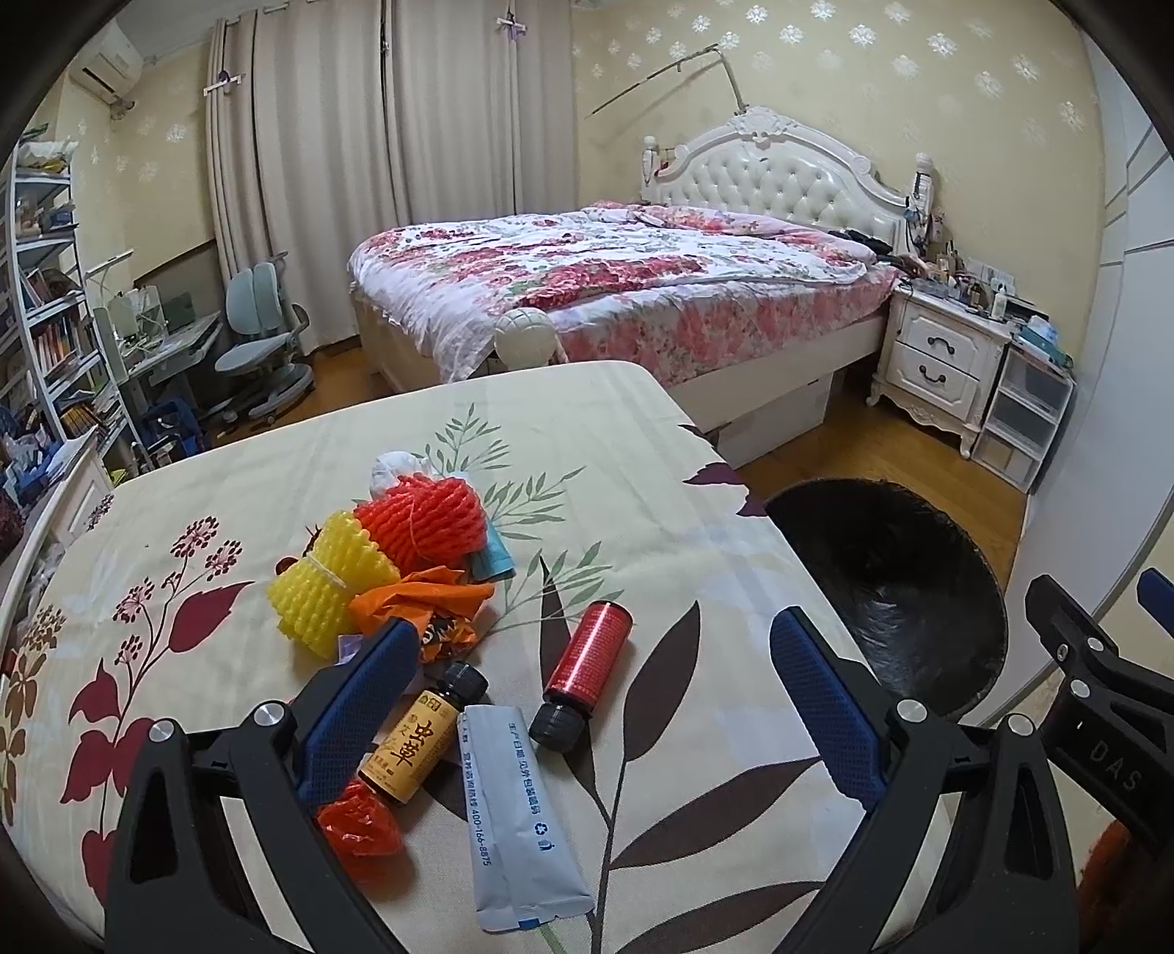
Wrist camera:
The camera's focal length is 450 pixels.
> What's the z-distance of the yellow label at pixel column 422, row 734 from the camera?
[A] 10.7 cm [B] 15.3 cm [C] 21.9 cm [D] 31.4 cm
B
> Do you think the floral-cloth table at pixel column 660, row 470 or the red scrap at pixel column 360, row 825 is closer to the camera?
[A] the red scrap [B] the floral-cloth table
A
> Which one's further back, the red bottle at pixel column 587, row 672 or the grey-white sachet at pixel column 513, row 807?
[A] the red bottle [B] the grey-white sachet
A
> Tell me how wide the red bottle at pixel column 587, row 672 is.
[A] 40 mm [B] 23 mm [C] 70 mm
B
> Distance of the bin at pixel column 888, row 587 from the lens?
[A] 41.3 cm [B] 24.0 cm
A
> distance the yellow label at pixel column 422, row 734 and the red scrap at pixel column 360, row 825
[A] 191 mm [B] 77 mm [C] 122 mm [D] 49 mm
D
